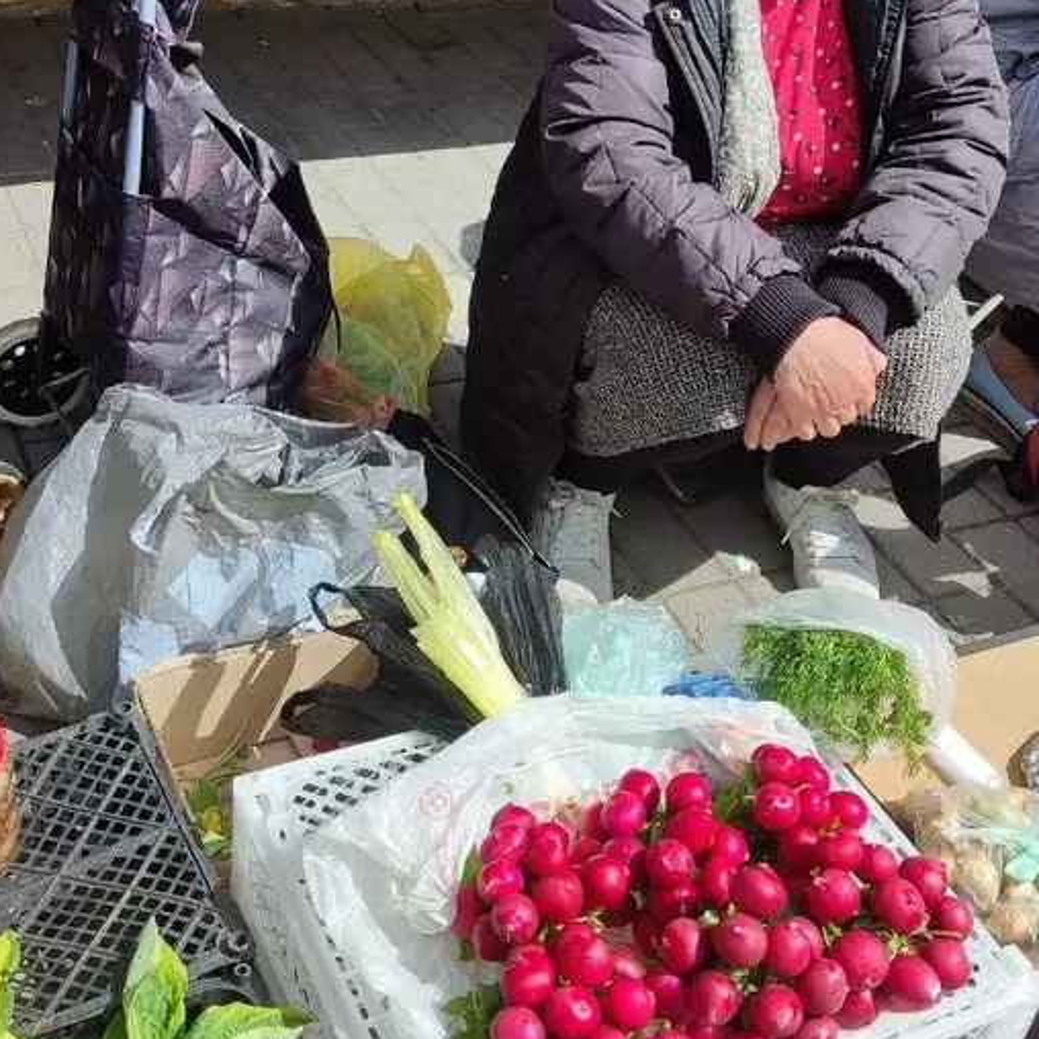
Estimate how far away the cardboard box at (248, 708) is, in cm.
240.4
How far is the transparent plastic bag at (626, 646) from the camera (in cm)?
254.7
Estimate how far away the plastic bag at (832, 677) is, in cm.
243.6
